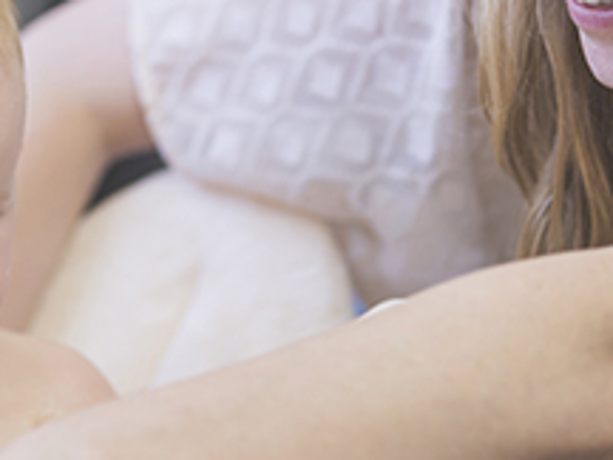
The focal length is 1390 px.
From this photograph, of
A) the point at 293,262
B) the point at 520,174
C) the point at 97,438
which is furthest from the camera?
the point at 293,262

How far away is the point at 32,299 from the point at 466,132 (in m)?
0.39

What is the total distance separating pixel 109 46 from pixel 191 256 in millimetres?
196

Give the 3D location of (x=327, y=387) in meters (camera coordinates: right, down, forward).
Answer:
(0.01, 0.07, 0.63)

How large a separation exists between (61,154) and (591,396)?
2.03ft

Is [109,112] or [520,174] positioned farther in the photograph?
[109,112]

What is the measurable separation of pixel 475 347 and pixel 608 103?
0.32 metres

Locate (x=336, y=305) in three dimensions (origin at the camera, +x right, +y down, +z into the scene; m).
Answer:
(0.02, 0.06, 1.18)

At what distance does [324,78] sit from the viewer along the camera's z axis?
3.78ft

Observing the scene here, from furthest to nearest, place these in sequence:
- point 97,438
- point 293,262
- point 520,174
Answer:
point 293,262 → point 520,174 → point 97,438

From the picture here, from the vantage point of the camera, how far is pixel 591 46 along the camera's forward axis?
83 cm

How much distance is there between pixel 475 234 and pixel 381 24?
7.3 inches

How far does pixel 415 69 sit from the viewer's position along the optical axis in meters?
1.13

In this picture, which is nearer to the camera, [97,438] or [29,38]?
[97,438]

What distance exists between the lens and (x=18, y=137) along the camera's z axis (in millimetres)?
866

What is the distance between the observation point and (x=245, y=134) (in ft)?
3.83

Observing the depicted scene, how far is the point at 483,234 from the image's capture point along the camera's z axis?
45.7 inches

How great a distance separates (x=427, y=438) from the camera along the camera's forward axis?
64cm

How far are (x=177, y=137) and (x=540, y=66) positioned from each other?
0.37m

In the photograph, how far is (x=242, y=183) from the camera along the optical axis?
1192 mm

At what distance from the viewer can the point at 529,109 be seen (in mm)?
947

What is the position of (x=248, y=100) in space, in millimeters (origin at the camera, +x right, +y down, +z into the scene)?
(-49, -108, 1164)

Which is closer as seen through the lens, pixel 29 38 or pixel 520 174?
pixel 520 174
